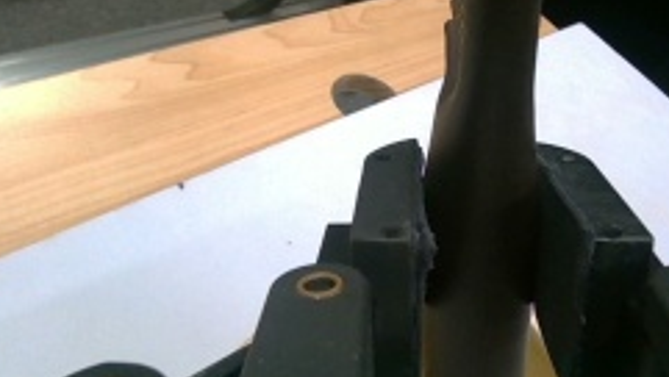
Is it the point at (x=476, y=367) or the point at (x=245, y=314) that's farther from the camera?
the point at (x=245, y=314)
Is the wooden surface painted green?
No, it's light brown.
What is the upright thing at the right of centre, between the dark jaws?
A dark brown, roughly cylindrical object.
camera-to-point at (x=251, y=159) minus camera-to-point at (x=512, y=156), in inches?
roughly 8.9 inches
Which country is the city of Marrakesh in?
Marrakesh is in Morocco.
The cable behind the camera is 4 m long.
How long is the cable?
The cable is 4 m long.
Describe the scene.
A dark gripper has its two jaws on either side of an upright, dark brown object. Behind it are a white sheet-like surface and a light wooden surface with a round, dark patch. The far background is dark.
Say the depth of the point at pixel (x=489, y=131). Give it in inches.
roughly 3.3 inches
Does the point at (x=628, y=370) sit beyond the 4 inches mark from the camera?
no
